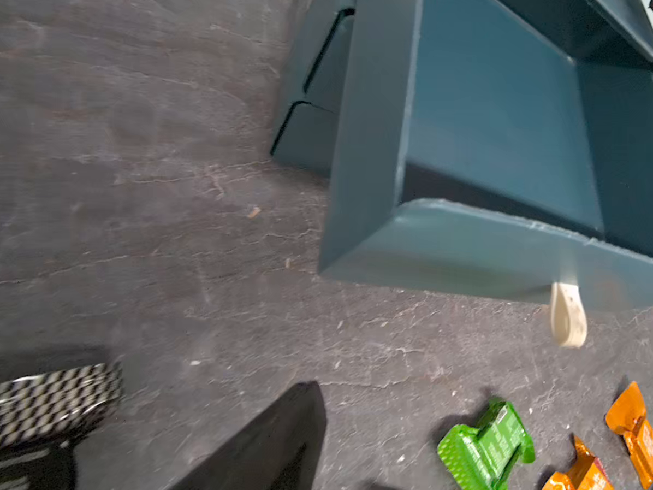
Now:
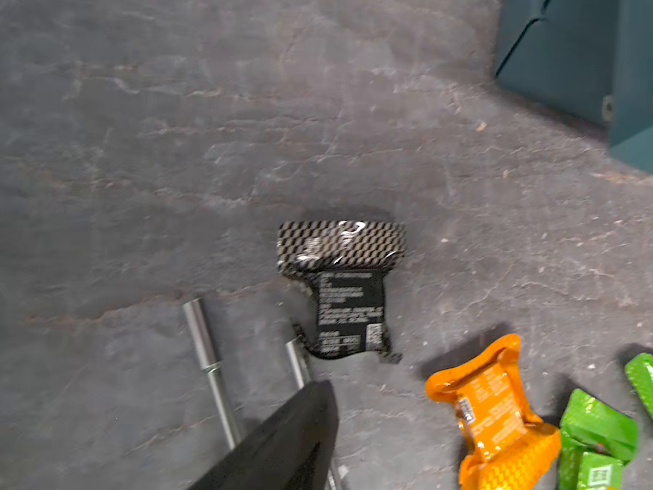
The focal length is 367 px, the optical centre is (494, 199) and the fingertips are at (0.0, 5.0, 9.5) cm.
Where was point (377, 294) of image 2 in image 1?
[60, 476]
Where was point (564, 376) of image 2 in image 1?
[368, 482]
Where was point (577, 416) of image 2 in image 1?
out of view
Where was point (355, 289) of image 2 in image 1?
[12, 483]
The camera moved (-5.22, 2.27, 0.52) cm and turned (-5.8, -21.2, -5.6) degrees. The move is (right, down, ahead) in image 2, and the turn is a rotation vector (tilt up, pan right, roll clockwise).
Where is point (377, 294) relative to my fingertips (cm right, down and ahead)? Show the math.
Match in image 1: (60, 476)
Lens distortion: small
Without the rotation = (60, 476) rotated by (5.8, 21.2, 5.6) degrees = (292, 335)
Parallax in x = 292 - 377 = -85 px
Pixels from centre = 292 - 494 = -202 px
Depth = (focal length * move right - pixels from centre * move ahead) / parallax = (367 * (-5.22) - (-202) * 0.52) / (-85) = (-1915.74 - (-105.04)) / (-85) = -1810.7 / (-85) = 21.3 cm
Right of the camera ≈ -6.8 cm
Down from the camera ≈ 5.2 cm
Offset = (right, down, depth) - fingertips = (-6.8, 5.2, 21.3) - (0.0, 5.0, 9.5) = (-6.8, 0.2, 11.8) cm
Between the fingers? no
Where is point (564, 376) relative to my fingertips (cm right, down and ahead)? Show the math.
Match in image 1: (368, 482)
Lens distortion: small
Without the rotation = (368, 482) rotated by (5.8, 21.2, 5.6) degrees = (490, 406)
Parallax in x = 490 - 564 = -74 px
Pixels from centre = 490 - 494 = -4 px
Depth = (focal length * move right - pixels from centre * move ahead) / parallax = (367 * (-5.22) - (-4) * 0.52) / (-74) = (-1915.74 - (-2.08)) / (-74) = -1913.66 / (-74) = 25.9 cm
Right of the camera ≈ 5.0 cm
Down from the camera ≈ 11.7 cm
Offset = (right, down, depth) - fingertips = (5.0, 11.7, 25.9) - (0.0, 5.0, 9.5) = (5.0, 6.7, 16.4) cm
Between the fingers? no
